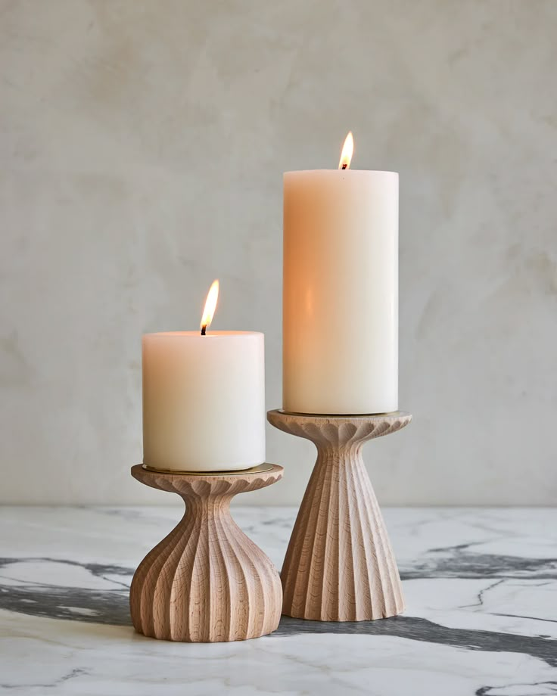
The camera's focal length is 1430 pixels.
The tall white pillar candle located at (340,292) is roughly 7 cm across.
The bigger of the two, the brass plate under candle located at (214,473) or the tall white pillar candle located at (340,292), is the tall white pillar candle.
The brass plate under candle located at (214,473) and the tall white pillar candle located at (340,292) are 14 cm apart.
